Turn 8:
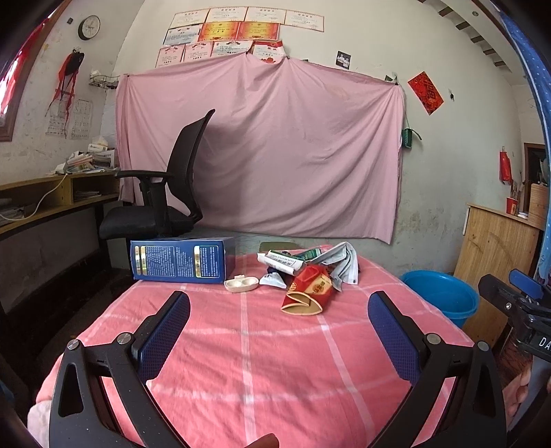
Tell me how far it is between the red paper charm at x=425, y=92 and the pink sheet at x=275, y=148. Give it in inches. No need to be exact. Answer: I'd say 52 inches.
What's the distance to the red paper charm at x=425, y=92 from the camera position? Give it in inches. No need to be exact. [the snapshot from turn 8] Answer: Close to 42 inches.
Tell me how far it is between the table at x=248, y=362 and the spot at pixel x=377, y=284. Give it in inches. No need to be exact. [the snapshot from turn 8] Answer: Approximately 11 inches.
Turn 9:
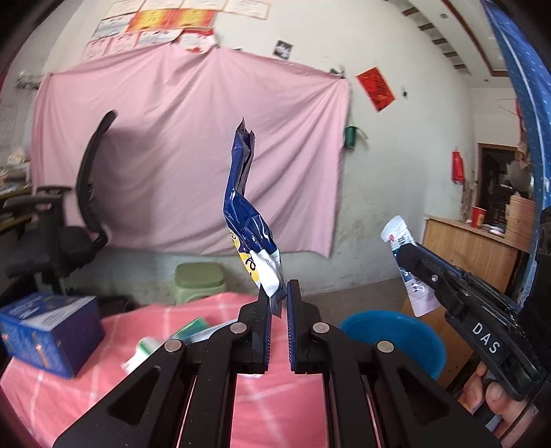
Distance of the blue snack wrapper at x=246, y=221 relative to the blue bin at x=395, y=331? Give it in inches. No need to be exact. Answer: Just about 20 inches.
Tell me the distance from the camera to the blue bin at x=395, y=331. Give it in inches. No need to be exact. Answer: It's about 17 inches away.
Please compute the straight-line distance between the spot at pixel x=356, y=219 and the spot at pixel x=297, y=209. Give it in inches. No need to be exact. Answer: Around 18 inches.
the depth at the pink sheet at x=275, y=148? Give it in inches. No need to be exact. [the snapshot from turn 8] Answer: Its depth is about 43 inches.
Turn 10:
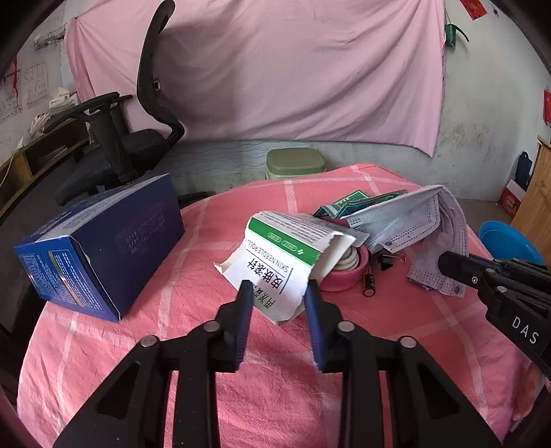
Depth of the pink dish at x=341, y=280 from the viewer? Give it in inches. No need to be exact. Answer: Roughly 5 inches.
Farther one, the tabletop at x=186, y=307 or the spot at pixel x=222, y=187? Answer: Farther: the spot at pixel x=222, y=187
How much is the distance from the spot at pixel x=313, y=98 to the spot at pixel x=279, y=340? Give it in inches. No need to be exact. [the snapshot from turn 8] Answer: Roughly 49 inches.
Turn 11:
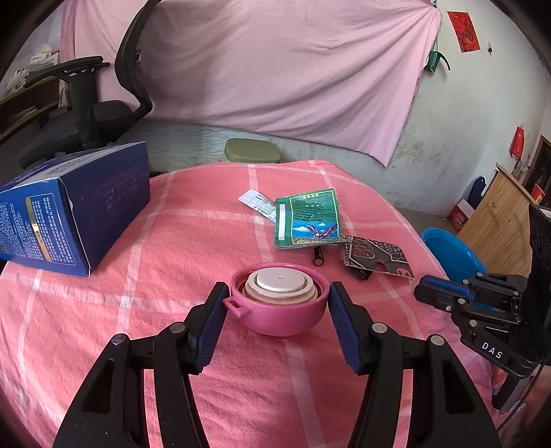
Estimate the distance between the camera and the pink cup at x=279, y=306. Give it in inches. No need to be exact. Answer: 4 inches or so.
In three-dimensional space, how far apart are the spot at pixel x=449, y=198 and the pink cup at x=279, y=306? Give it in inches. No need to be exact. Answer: ~80 inches
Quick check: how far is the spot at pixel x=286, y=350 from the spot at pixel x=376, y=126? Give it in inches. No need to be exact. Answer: I get 45 inches.
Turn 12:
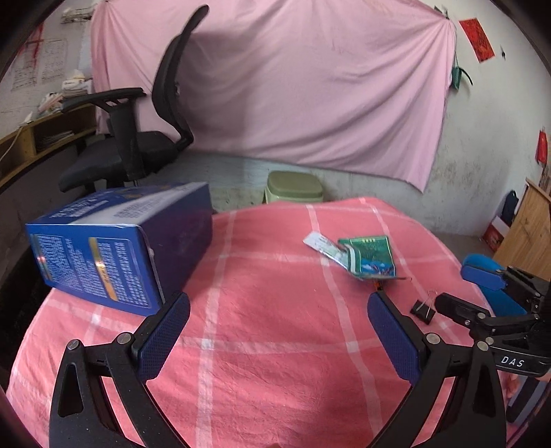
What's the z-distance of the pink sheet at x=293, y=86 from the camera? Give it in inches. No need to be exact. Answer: The pink sheet at x=293, y=86 sits about 28 inches away.
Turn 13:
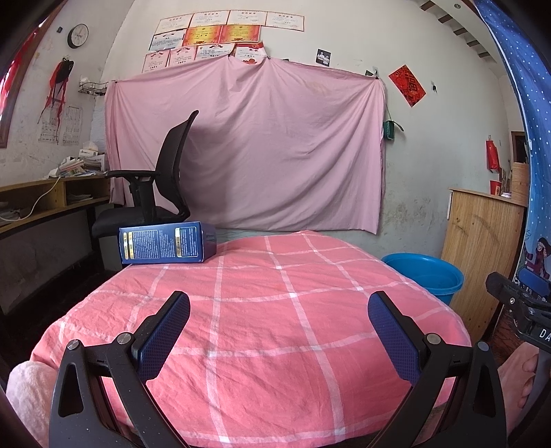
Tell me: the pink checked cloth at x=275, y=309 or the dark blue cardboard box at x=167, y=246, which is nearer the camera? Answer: The pink checked cloth is nearer the lens.
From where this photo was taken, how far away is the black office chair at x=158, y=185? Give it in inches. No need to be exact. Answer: About 41 inches.
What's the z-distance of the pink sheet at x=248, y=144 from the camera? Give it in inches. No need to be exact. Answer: About 44 inches.
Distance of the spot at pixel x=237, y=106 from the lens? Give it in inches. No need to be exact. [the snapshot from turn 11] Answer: About 30 inches.
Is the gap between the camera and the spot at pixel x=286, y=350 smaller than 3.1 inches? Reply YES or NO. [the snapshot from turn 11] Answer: NO
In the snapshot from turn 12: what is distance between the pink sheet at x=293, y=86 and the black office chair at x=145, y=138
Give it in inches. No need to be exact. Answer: Estimated: 24 inches.
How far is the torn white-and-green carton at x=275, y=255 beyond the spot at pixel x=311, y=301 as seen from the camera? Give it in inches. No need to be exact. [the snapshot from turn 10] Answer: 1 inch, approximately.
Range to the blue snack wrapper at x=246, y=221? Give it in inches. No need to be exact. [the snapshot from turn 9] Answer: 5 inches.
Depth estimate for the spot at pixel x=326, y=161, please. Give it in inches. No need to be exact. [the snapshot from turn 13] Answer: Close to 46 inches.
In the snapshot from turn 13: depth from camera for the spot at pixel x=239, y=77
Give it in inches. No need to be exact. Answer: Looks like 39 inches.
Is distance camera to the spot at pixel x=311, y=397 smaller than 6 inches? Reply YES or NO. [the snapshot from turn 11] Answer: YES
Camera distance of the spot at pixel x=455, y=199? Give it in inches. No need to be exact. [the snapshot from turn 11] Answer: Maybe 55 inches.
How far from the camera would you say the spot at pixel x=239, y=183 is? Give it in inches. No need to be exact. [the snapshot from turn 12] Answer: I'd say 40 inches.
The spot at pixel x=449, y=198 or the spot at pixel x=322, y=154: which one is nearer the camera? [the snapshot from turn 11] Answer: The nearer one is the spot at pixel x=322, y=154.
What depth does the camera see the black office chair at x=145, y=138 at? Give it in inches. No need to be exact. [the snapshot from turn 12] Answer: Close to 23 inches.
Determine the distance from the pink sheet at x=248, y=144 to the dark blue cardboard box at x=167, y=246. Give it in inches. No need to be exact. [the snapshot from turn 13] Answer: Straight line: 37 inches.
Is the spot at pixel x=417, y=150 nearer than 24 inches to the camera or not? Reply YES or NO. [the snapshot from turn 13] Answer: NO
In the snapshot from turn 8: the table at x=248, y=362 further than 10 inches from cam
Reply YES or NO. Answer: NO
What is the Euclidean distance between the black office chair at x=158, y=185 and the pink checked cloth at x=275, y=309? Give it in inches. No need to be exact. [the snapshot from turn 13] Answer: I'd say 43 inches.
